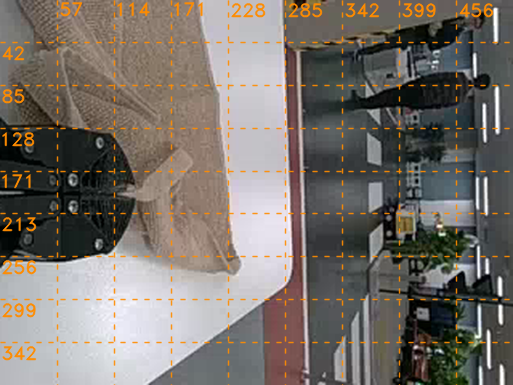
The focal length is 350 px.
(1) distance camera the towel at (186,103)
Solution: 1.1 feet
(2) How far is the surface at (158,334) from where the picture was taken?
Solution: 1.0 feet
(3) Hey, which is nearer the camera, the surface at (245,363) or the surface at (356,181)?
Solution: the surface at (245,363)
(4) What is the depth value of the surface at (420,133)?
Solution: 43.1 feet
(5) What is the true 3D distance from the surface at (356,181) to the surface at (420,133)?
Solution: 30.3 feet
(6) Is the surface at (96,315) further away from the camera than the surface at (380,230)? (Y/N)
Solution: N
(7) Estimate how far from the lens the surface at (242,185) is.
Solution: 1.5 feet
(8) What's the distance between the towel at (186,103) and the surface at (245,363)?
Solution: 7.0 feet
